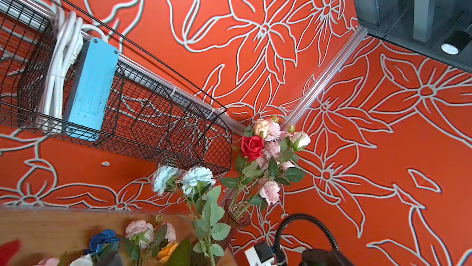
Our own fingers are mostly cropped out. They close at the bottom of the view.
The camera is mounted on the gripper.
In the left-right direction, the red rose at column 250, row 144 is displaced from the claw by 7 centimetres right.
